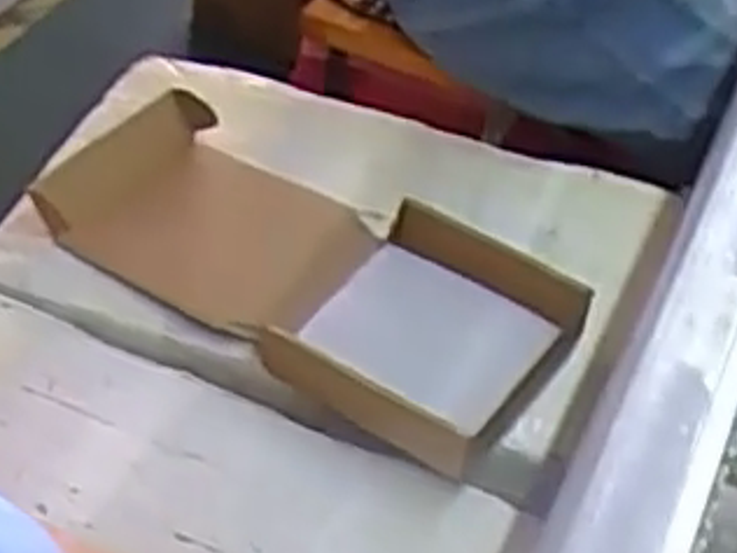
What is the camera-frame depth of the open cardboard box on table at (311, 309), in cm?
86.7
